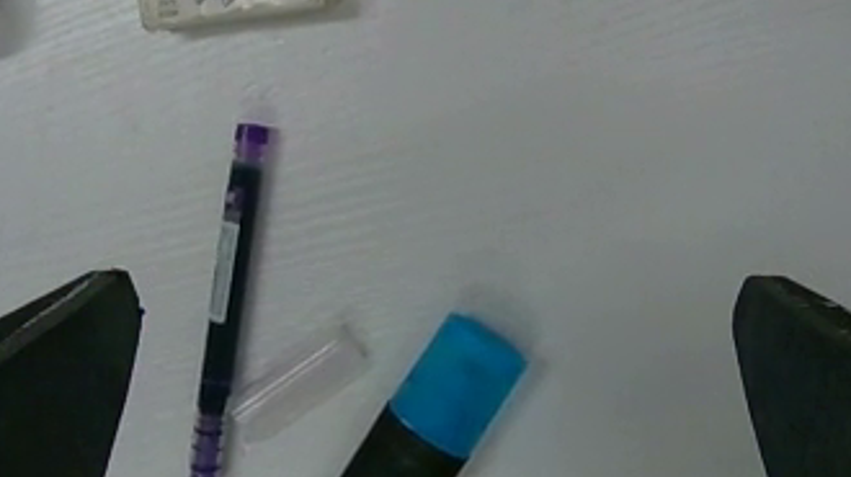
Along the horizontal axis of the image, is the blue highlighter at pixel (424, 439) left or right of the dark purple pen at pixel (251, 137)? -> Right.
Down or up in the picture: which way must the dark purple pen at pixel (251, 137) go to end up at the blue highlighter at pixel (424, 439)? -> Down.
